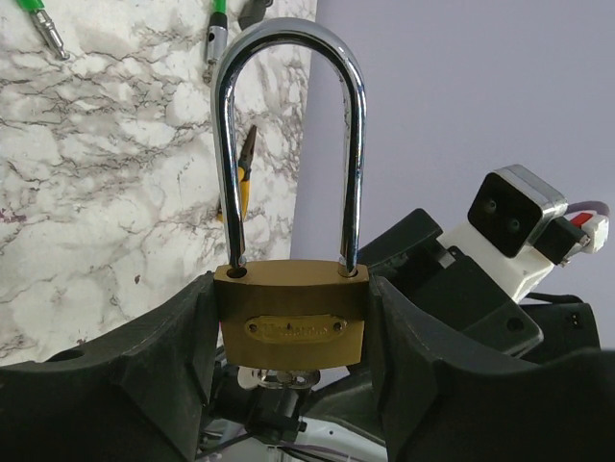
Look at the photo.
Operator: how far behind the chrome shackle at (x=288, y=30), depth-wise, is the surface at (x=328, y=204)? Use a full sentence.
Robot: The front-to-back separation from the chrome shackle at (x=288, y=30) back to the surface at (x=328, y=204) is 71.5 cm.
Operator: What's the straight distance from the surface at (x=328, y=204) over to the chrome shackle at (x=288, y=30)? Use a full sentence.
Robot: The segment joining the surface at (x=328, y=204) and the chrome shackle at (x=288, y=30) has a length of 71.7 cm.
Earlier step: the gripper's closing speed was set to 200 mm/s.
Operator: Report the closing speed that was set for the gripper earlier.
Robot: The gripper's closing speed was set to 200 mm/s.
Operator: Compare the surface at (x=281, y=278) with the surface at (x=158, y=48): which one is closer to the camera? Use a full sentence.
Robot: Comparing how far the surface at (x=281, y=278) and the surface at (x=158, y=48) are from the camera, the nearer is the surface at (x=281, y=278).
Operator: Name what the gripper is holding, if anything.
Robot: a brass padlock
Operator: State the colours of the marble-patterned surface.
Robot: white with grey veins
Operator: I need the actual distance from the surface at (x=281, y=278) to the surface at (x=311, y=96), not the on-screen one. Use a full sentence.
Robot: The vector from the surface at (x=281, y=278) to the surface at (x=311, y=96) has a length of 73.7 cm.
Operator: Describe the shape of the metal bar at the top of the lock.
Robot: a long upside-down U
